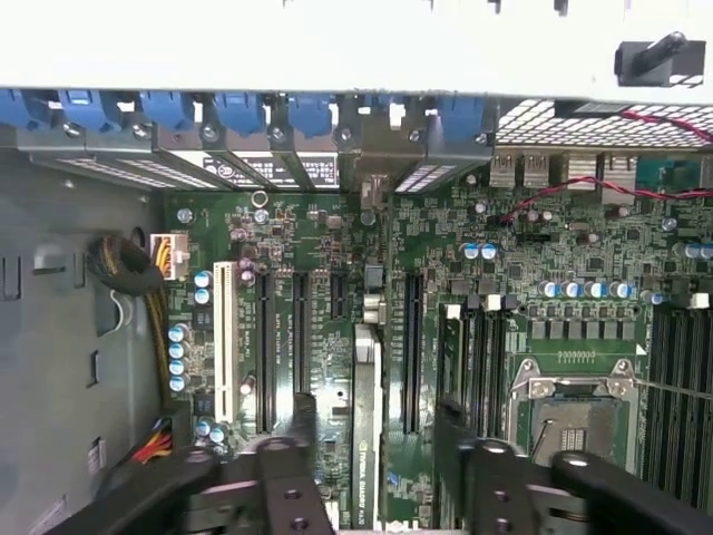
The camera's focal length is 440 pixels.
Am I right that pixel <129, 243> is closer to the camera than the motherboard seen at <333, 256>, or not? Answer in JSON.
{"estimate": true}
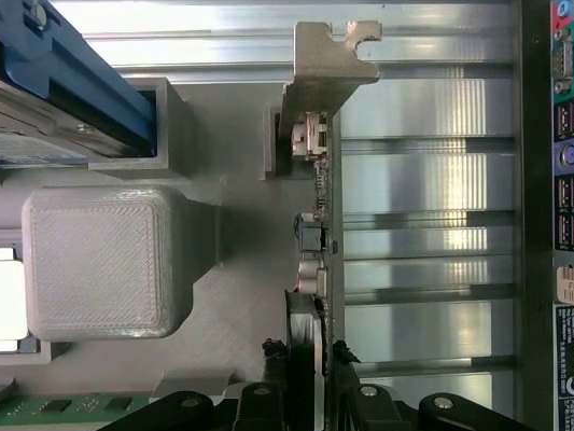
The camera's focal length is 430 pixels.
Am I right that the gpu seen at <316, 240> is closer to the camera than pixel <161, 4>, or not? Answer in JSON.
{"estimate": true}
